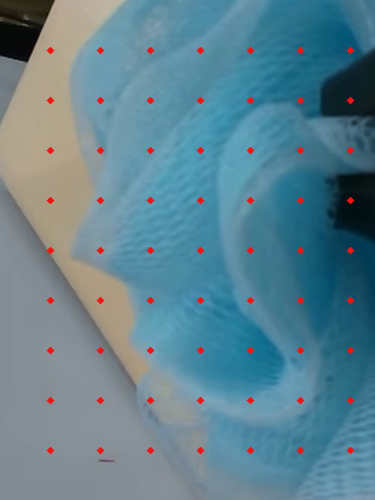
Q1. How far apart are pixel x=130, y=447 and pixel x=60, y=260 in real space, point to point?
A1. 0.190 m

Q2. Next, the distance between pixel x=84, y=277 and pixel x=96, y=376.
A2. 0.092 m

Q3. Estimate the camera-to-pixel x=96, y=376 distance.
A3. 0.613 m

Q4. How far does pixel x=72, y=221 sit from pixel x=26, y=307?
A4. 0.086 m

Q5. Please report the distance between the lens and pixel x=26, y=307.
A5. 0.645 m

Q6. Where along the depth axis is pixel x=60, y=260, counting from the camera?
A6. 0.701 m

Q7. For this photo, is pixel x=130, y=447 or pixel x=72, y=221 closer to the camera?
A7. pixel x=130, y=447

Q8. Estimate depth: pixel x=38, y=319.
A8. 0.639 m

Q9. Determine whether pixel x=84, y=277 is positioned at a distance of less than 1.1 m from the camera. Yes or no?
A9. yes

